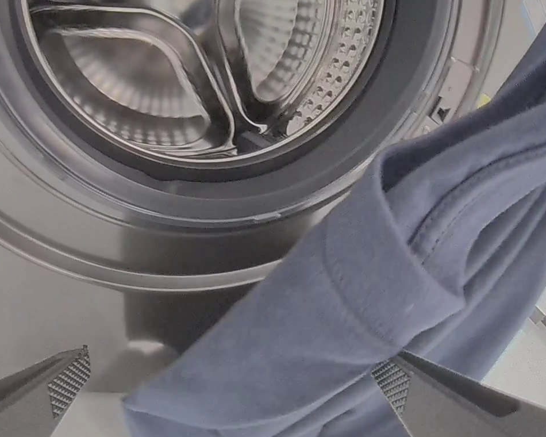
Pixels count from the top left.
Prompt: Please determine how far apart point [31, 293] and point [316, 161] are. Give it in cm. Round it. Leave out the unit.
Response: 26

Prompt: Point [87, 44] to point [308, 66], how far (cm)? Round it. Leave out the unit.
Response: 35

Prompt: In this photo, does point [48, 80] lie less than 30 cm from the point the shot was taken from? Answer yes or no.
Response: yes

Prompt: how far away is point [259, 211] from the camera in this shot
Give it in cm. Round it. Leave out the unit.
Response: 23

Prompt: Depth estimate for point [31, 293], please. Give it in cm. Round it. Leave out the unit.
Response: 18

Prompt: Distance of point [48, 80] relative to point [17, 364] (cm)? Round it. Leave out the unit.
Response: 29

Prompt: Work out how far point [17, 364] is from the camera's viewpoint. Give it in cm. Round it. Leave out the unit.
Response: 23

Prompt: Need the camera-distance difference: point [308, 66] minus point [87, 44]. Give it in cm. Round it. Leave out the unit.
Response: 14

